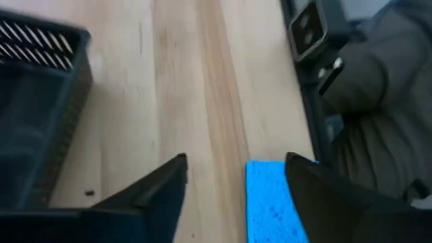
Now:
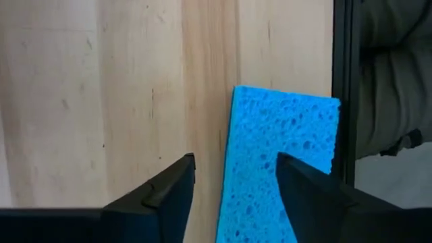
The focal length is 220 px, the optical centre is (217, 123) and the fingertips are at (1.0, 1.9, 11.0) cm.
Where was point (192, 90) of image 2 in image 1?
[218, 167]
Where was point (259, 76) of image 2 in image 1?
[262, 154]
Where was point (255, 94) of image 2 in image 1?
[261, 165]
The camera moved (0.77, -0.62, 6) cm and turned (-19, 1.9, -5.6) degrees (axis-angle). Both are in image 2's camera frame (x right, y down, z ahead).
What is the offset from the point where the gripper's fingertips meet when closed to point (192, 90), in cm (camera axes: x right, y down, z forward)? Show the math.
Match in image 1: (218, 167)
Lens distortion: small
Corrected for the turn = (218, 167) rotated by (19, -1.9, 5.6) degrees = (210, 93)
Disparity in x = 210 - 192 = 18 px
Pixels from centre = 210 - 217 = -7 px
Depth = (focal length × move right - pixels from centre × move ahead) / disparity = (220 × 0.77 - (-7) × 6) / 18 = (169.4 - (-42)) / 18 = 211.4 / 18 = 11.7 cm
Right of the camera = (x - centre x) × depth / focal length = (192 - 217) × 11.7 / 220 = -1.3 cm
Down from the camera = (y - centre y) × depth / focal length = (90 - 123) × 11.7 / 220 = -1.8 cm
Offset = (right, down, depth) - fingertips = (-1.3, -1.8, 11.7) - (1.0, 1.9, 11.0) = (-2.3, -3.7, 0.7) cm
Would closing now pinch that exact spot? no
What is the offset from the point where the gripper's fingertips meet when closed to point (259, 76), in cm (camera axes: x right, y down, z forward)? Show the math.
Match in image 1: (262, 154)
Lens distortion: small
Corrected for the turn = (262, 154) rotated by (19, -1.9, 5.6) degrees = (255, 84)
Disparity in y = 84 - 76 = 8 px, too small to triangulate
Depth by eye ≈ 12.5 cm
Right of the camera = (x - centre x) × depth / focal length = (259 - 217) × 12.5 / 220 = 2.4 cm
Down from the camera = (y - centre y) × depth / focal length = (76 - 123) × 12.5 / 220 = -2.7 cm
Offset = (right, down, depth) - fingertips = (2.4, -2.7, 12.5) - (1.0, 1.9, 11.0) = (1.4, -4.6, 1.5) cm
Would closing now pinch that exact spot? no
